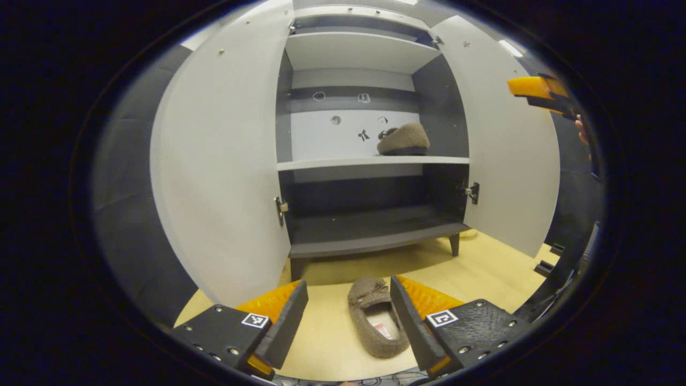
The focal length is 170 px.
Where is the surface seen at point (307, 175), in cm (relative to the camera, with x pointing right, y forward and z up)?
(-12.4, 58.2, 8.0)

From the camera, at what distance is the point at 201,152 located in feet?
0.33

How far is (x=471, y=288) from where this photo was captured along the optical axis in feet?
0.84

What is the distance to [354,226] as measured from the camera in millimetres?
433

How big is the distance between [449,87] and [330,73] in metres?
0.45

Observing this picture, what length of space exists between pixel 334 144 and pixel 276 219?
415 mm

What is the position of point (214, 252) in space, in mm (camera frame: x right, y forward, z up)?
(-111, 109, -56)

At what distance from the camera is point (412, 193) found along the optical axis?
2.066 ft

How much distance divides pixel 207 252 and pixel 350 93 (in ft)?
2.27

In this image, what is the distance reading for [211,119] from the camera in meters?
0.11

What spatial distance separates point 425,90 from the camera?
0.49 metres

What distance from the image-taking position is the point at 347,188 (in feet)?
1.98

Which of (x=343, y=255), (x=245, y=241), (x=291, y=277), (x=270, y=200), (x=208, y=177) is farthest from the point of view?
(x=343, y=255)

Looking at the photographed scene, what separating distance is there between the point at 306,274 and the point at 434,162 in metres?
0.45

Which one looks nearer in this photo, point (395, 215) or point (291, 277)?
point (291, 277)

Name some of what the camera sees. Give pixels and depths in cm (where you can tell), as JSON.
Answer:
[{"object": "wooden floor", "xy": [482, 273]}, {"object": "bottom shelf", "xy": [370, 230], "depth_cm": 40.3}, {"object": "shoe cabinet", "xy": [370, 161], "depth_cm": 33.9}, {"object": "brown slipper", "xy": [375, 324]}]

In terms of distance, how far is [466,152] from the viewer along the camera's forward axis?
14.52 inches

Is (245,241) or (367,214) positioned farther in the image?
(367,214)
